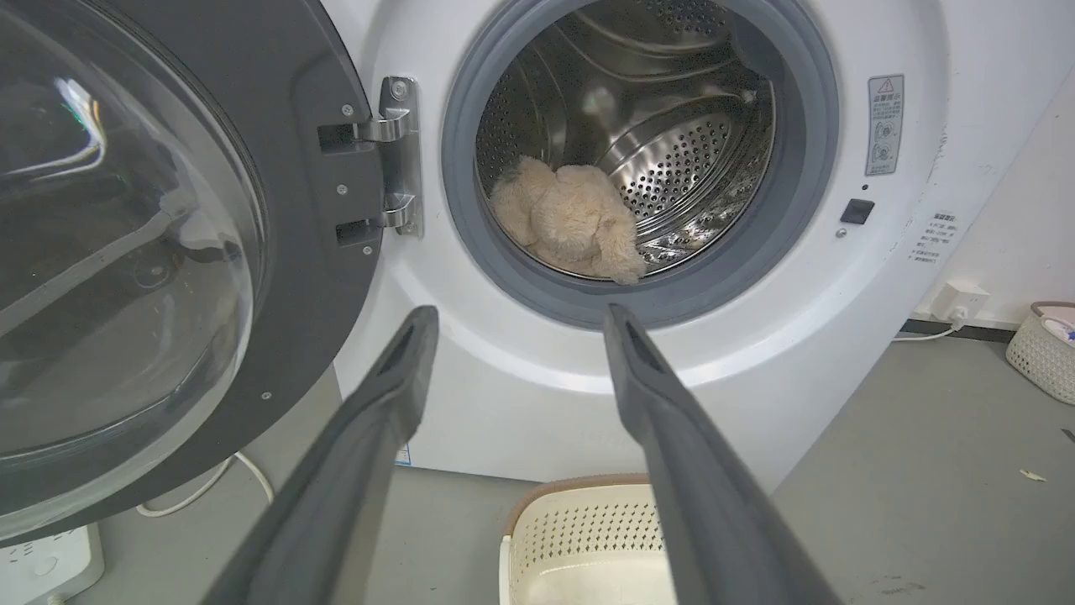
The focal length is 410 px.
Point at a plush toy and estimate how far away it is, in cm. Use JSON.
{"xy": [565, 217], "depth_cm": 48.1}
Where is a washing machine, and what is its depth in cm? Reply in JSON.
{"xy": [259, 148], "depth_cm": 26.3}
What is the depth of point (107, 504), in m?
0.302
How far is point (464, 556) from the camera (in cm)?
53.8
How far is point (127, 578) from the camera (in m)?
0.478
